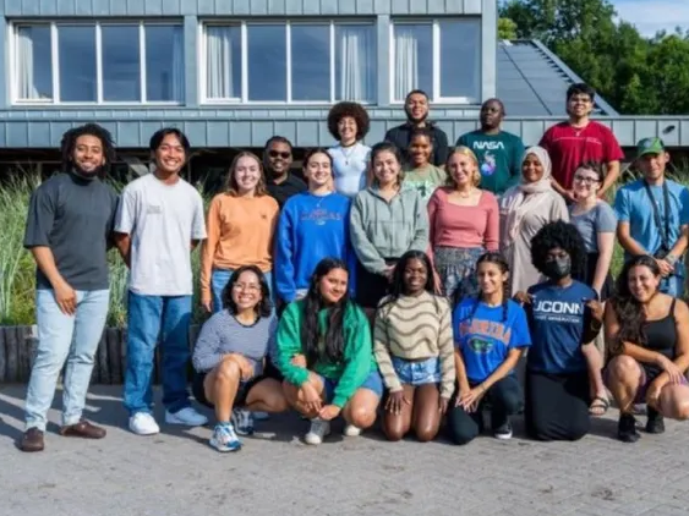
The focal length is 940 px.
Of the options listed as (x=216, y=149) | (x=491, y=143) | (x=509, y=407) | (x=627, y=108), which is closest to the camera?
(x=509, y=407)

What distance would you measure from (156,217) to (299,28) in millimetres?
14421

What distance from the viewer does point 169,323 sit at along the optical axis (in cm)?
652

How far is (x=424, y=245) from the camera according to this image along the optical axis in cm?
642

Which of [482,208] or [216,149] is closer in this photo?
[482,208]

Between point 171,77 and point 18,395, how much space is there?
1351cm

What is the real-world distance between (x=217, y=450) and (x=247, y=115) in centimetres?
1432

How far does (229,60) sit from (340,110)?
44.2 ft

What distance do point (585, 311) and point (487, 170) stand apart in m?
1.72

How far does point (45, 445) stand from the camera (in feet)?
20.0

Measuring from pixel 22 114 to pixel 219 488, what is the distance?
16479 mm

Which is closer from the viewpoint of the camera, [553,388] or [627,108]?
[553,388]

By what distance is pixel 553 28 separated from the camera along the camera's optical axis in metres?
62.0

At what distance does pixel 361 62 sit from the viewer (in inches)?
781

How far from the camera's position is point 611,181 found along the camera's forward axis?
25.0ft

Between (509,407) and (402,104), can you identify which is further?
(402,104)

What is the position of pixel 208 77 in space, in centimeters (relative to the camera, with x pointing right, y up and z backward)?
(-289, 385, -2019)

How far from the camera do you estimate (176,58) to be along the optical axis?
796 inches

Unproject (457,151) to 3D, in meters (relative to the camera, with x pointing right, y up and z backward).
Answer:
(0.79, 0.75, -6.55)

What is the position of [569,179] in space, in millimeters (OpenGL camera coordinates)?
(1839, 645, -7590)

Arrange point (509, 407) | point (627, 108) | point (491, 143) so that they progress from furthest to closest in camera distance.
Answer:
1. point (627, 108)
2. point (491, 143)
3. point (509, 407)

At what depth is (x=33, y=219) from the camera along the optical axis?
5913 mm

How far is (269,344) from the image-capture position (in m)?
6.36
